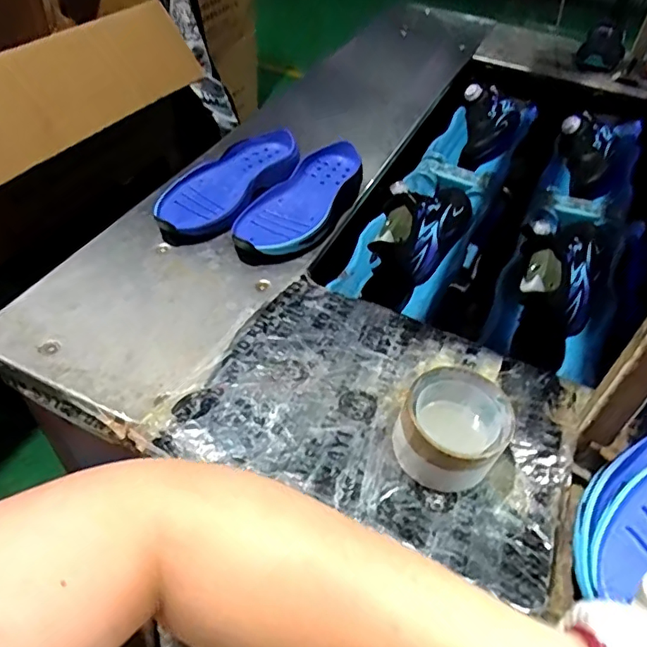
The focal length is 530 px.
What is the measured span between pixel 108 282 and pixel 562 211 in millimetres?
587

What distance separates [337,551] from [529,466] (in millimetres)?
246

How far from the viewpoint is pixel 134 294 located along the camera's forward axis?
527 millimetres

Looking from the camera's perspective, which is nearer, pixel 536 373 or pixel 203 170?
pixel 536 373

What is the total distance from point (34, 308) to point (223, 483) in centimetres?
35.9

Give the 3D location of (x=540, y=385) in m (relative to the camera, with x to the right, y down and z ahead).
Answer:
(0.197, 0.057, 0.482)

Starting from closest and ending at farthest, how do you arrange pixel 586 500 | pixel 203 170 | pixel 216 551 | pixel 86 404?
pixel 216 551 < pixel 586 500 < pixel 86 404 < pixel 203 170

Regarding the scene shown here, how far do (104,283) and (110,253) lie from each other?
4.8 centimetres

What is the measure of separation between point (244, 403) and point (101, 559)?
24.9cm

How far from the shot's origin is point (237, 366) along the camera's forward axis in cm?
46.9

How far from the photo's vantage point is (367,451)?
0.416 m

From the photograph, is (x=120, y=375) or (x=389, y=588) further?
(x=120, y=375)

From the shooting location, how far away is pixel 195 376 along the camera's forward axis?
1.528 feet

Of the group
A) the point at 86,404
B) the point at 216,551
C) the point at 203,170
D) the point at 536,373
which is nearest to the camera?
the point at 216,551

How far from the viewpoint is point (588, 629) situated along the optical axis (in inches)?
9.35

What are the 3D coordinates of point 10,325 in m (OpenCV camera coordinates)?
(-0.287, 0.002, 0.485)

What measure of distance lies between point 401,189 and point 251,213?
0.198 metres

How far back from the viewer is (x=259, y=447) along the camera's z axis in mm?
414

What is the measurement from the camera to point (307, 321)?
512mm

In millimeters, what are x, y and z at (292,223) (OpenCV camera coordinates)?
(-35, -113, 597)

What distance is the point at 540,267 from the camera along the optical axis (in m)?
0.595

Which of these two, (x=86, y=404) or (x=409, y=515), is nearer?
(x=409, y=515)

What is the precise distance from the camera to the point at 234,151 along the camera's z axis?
2.206 feet
